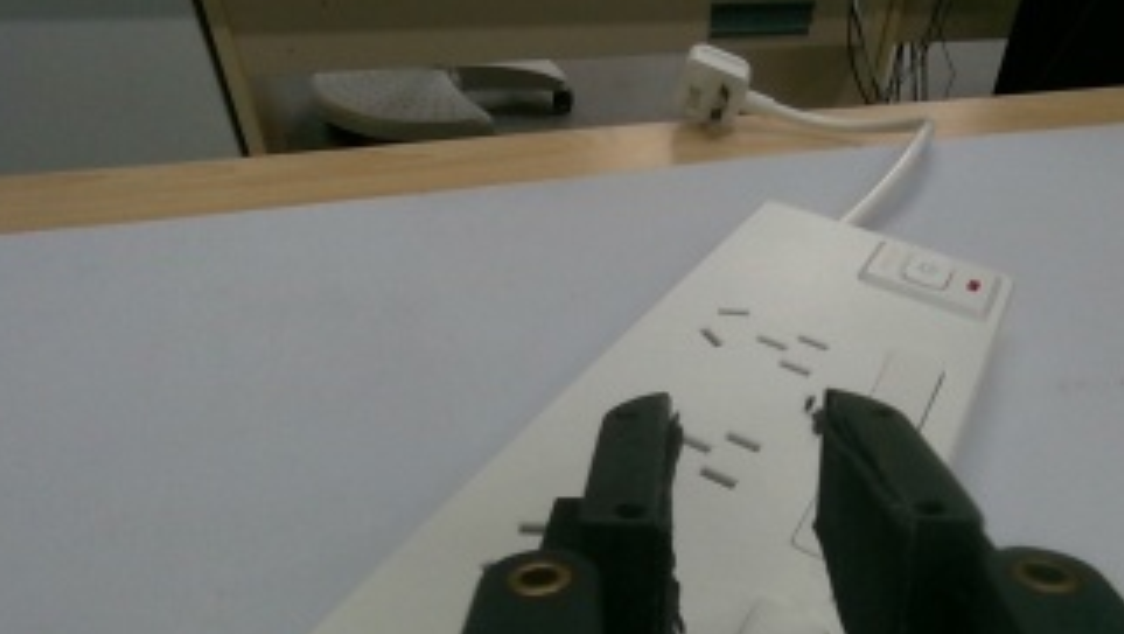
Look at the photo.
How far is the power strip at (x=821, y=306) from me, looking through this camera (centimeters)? 21.2
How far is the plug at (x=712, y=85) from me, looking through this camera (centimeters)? 39.4
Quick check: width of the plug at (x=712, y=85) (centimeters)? 3.5
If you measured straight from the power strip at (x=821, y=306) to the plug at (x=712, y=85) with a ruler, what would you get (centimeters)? 23.1
